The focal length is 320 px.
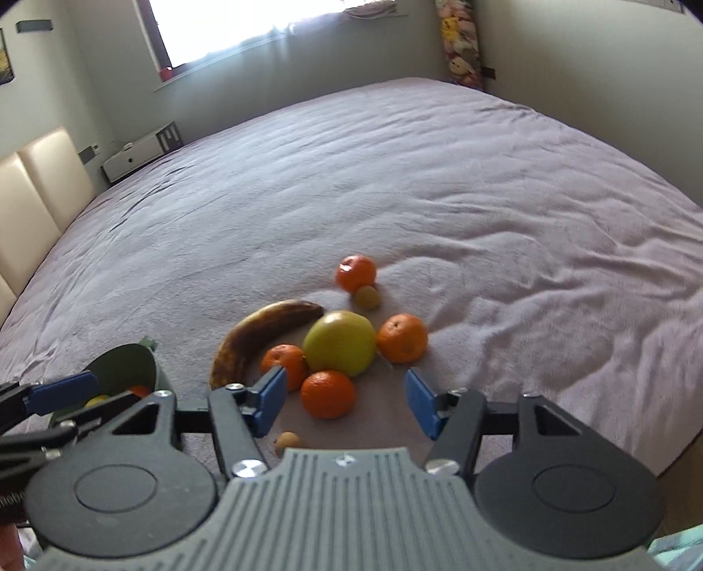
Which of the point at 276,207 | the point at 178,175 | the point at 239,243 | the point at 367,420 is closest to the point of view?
the point at 367,420

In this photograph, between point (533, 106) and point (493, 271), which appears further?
point (533, 106)

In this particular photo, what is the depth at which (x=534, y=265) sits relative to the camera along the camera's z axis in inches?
13.58

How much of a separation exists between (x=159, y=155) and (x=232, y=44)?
0.917 meters

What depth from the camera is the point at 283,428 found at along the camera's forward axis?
28.5 cm

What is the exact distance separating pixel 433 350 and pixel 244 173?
731 millimetres

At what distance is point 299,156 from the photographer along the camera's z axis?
793 mm

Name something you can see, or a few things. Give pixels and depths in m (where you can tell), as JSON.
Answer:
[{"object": "green bowl", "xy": [128, 365], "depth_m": 0.323}, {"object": "yellow-green apple", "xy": [341, 343], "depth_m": 0.288}, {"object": "brown-spotted banana", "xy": [259, 334], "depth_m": 0.350}, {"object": "purple bed cover", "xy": [440, 198], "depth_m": 0.485}, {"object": "padded headboard", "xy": [31, 202]}]

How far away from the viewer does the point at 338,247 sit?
1.485 ft

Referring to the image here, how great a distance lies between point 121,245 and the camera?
28.68 inches

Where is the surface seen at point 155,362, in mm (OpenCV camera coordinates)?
(-185, 64, 277)

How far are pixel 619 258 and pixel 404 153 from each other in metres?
0.474

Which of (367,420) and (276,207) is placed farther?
(276,207)

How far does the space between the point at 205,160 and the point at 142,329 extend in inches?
33.89

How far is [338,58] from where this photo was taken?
5.966 ft

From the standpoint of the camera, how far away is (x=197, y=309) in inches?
17.31

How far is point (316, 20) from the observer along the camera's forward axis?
1.570 metres

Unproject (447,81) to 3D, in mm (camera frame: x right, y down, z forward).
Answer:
(765, -1621, 2016)
